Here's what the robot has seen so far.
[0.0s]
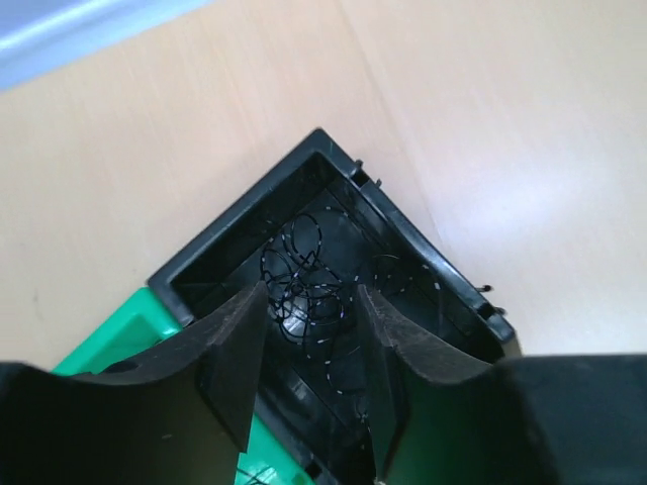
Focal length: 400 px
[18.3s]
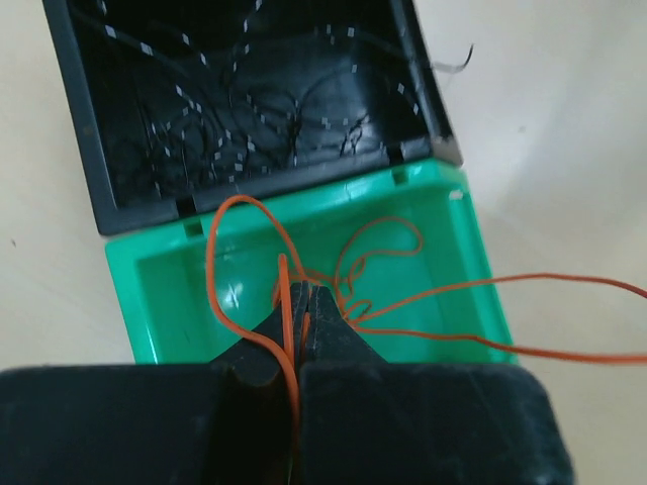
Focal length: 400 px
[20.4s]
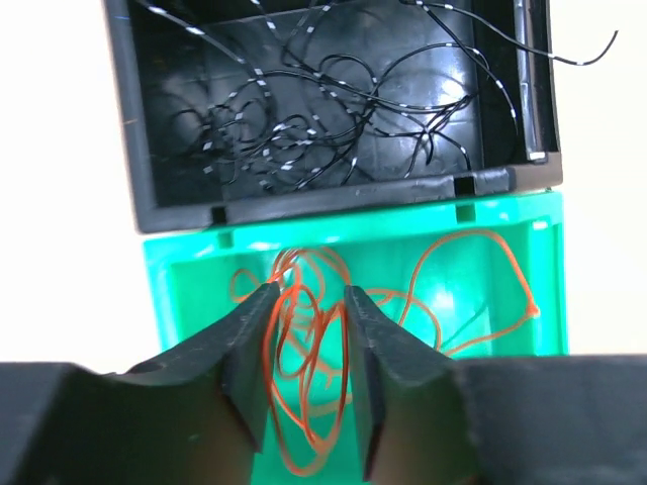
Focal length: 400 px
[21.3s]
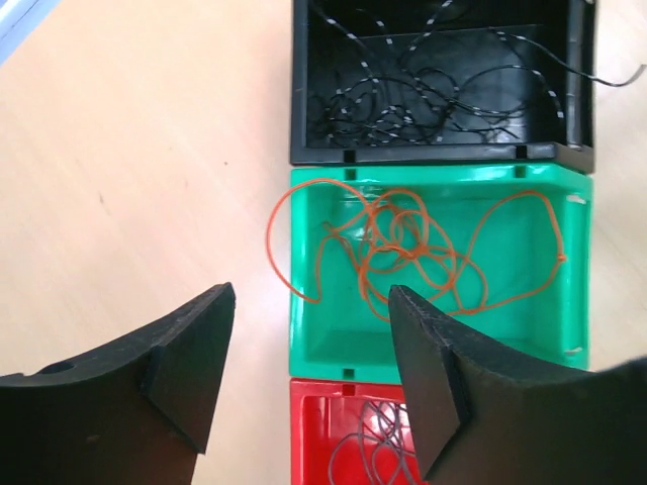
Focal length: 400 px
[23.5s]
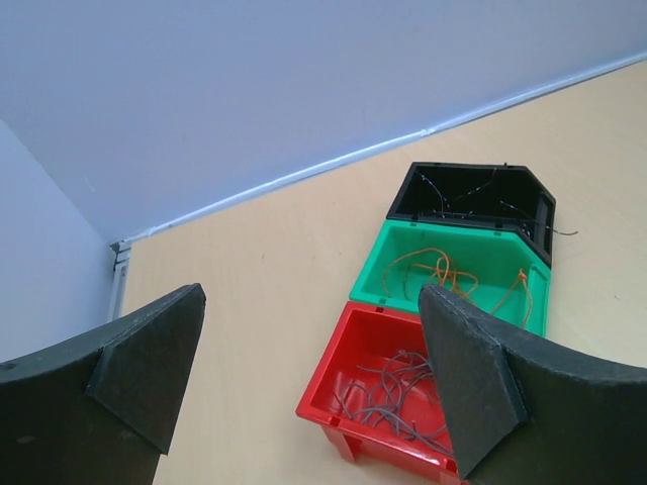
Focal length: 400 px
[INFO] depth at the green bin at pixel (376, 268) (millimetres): 415
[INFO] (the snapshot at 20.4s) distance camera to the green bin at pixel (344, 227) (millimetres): 149
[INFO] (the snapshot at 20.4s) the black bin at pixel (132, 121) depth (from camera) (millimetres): 151
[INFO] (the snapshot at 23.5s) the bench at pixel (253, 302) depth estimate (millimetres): 508
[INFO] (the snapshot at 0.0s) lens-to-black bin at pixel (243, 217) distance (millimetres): 200
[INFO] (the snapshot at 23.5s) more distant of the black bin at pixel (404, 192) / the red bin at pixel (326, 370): black bin
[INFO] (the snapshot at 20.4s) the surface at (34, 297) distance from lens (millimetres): 248
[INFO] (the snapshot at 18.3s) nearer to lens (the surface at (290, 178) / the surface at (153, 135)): surface at (290, 178)
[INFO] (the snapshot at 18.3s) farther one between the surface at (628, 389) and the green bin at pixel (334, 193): surface at (628, 389)
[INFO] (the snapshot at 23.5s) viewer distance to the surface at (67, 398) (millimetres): 72
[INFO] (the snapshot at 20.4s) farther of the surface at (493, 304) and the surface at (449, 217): surface at (493, 304)
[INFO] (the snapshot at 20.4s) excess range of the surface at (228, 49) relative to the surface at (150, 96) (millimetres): 53
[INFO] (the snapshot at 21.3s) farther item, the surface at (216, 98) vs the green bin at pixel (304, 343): surface at (216, 98)
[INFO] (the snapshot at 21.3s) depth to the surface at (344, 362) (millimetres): 233
